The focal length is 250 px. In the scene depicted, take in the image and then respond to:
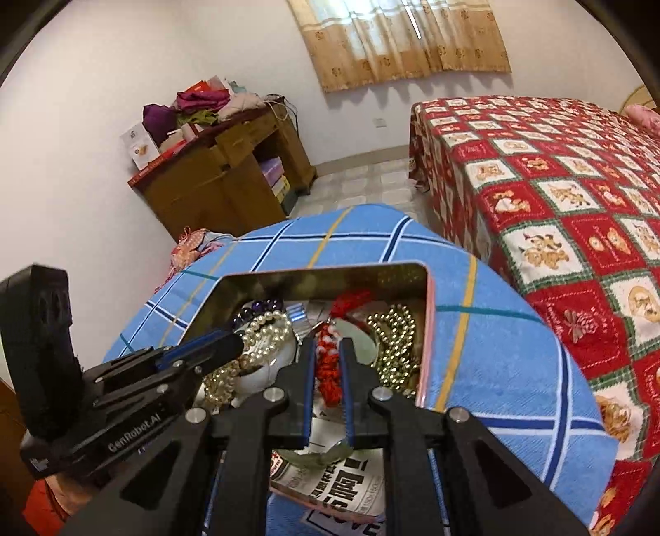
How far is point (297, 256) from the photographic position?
28.6cm

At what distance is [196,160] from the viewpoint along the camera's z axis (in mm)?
935

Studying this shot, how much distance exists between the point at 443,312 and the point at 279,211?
1.365 metres

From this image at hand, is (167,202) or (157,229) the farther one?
(157,229)

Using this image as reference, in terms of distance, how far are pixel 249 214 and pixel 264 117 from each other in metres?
0.750

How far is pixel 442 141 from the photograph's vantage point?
474 mm

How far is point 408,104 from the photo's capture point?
1503mm

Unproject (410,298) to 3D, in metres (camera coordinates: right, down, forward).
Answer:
(0.066, 0.013, 0.183)

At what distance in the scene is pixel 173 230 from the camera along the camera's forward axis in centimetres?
127.1

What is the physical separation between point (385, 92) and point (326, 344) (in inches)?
79.75

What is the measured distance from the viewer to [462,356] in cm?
14.0

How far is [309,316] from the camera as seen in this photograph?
0.217m

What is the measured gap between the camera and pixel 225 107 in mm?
1150

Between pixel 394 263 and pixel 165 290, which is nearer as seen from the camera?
pixel 394 263

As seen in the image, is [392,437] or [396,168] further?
[396,168]

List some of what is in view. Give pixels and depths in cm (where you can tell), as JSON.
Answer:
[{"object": "red knotted cord", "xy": [327, 366]}, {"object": "brown wooden cabinet", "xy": [222, 181], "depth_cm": 100.6}]

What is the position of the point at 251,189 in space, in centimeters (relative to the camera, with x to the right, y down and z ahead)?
(-35.5, -46.8, 118.6)

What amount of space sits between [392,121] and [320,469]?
2.124 m
